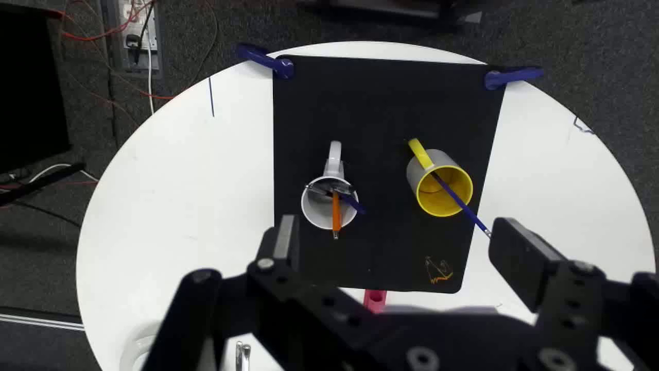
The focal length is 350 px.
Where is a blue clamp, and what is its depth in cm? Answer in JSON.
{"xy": [250, 52], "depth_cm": 54.4}
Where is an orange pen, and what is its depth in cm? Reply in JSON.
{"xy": [335, 194], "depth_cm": 56.5}
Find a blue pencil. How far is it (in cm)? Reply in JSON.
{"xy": [443, 183], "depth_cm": 55.4}
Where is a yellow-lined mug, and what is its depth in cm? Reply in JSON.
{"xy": [431, 160], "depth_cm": 51.8}
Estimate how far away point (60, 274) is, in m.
1.71
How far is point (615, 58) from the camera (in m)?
1.21
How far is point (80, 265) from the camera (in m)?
0.72
